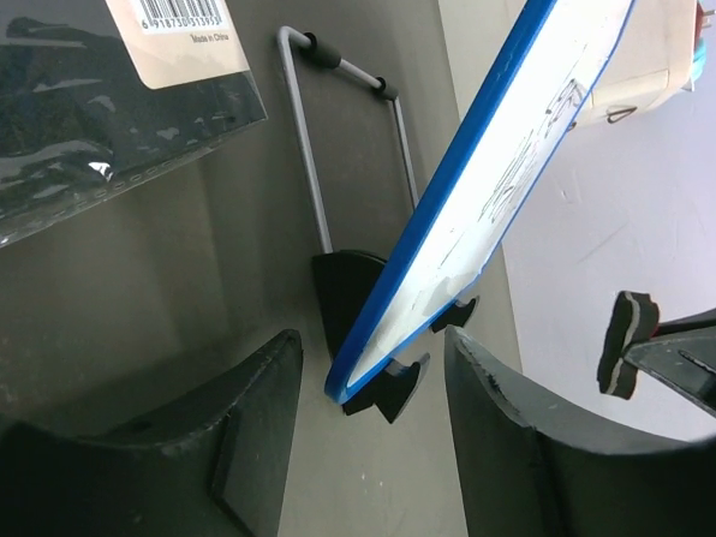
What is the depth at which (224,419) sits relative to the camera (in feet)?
0.259

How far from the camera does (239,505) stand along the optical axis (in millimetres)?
84

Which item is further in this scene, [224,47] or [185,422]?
[224,47]

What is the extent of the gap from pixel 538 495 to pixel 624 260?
807 millimetres

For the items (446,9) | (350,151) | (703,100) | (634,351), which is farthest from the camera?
(703,100)

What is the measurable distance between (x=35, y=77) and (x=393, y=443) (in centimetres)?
22.3

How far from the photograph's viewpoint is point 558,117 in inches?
9.84

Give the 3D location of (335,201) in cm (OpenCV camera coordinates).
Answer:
(-1.1, -3.3, 23.4)

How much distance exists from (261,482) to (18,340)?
56mm

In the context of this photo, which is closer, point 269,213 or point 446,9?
point 269,213

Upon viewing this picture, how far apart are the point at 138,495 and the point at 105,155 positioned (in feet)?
0.238

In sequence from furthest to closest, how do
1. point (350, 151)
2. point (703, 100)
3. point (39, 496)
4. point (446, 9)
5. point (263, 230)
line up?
point (703, 100), point (446, 9), point (350, 151), point (263, 230), point (39, 496)

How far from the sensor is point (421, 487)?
27.7 centimetres

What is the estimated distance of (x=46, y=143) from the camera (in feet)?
0.287

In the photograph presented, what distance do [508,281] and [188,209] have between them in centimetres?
76.3

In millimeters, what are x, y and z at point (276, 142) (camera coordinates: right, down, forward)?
(-33, -51, 191)

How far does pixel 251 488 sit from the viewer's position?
0.091m

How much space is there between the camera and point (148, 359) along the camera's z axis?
118mm

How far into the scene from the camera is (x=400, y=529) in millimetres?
242

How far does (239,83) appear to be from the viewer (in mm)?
139

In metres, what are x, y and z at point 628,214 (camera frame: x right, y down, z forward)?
(0.436, -0.087, 0.744)

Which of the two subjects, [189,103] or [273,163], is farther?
[273,163]

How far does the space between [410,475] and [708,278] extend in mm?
698
